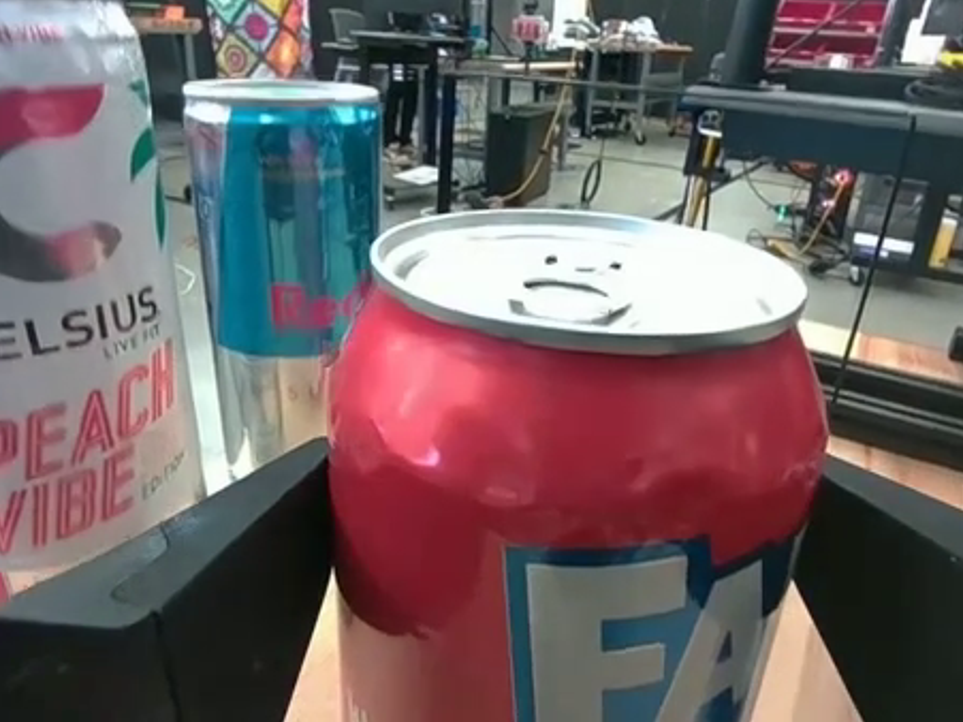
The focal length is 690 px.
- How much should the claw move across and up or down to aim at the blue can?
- 6.3 cm left and 4.7 cm up
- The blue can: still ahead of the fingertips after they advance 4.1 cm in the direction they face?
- Yes
